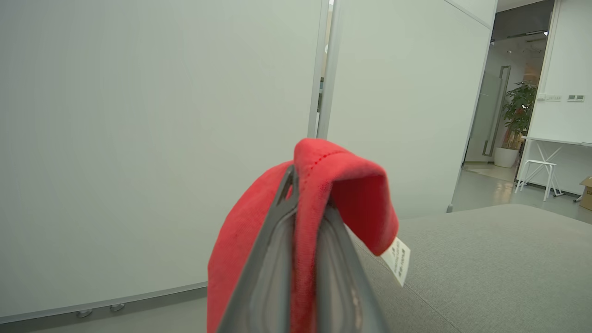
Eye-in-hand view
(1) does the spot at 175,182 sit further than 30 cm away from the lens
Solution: yes
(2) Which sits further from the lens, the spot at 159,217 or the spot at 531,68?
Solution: the spot at 531,68
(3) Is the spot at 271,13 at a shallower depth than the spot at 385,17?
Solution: yes
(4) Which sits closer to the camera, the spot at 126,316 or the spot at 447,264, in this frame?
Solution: the spot at 447,264
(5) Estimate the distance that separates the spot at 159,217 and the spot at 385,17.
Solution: 108.0 cm
